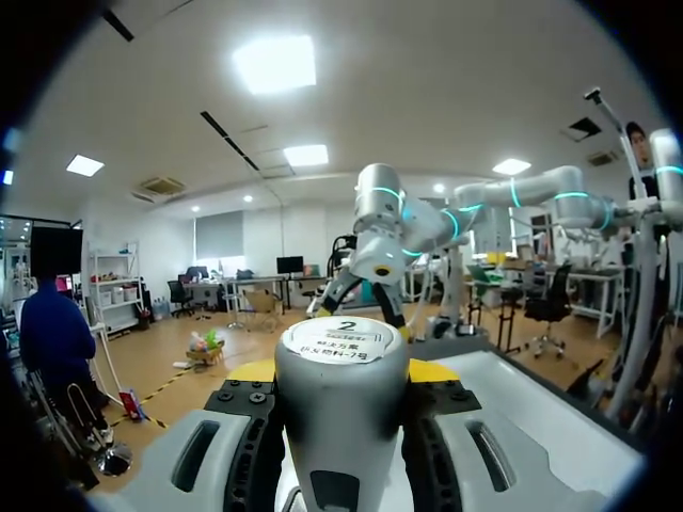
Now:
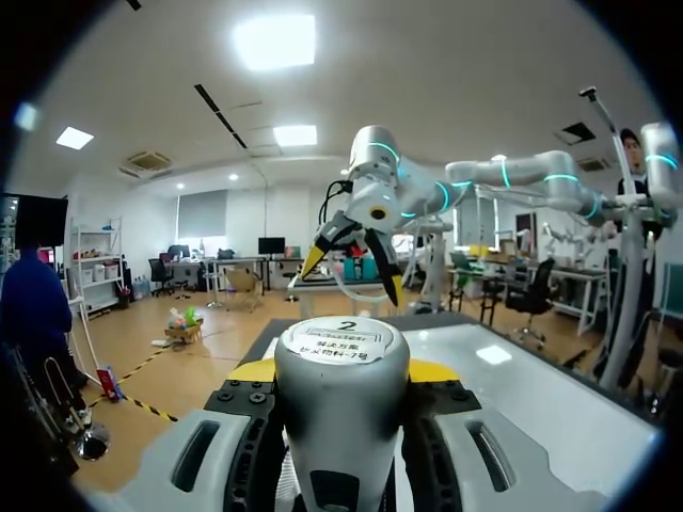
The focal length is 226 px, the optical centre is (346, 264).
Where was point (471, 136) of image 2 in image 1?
[479, 142]
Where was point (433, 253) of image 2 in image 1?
[450, 265]
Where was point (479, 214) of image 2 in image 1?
[495, 220]
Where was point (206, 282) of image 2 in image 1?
[226, 302]
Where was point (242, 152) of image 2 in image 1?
[255, 173]
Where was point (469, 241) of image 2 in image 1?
[485, 248]
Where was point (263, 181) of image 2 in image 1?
[277, 201]
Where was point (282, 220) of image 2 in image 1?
[299, 238]
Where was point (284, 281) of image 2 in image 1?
[304, 300]
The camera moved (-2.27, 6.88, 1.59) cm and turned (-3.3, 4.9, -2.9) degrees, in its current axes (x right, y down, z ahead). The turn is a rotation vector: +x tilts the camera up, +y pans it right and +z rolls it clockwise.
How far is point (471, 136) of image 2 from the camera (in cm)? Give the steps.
Match in image 1: (479, 142)
Lens distortion: too large to triangulate
Depth ≈ 256.5 cm
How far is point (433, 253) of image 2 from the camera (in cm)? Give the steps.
Match in image 1: (450, 265)
Lens distortion: too large to triangulate
Depth ≈ 224.9 cm
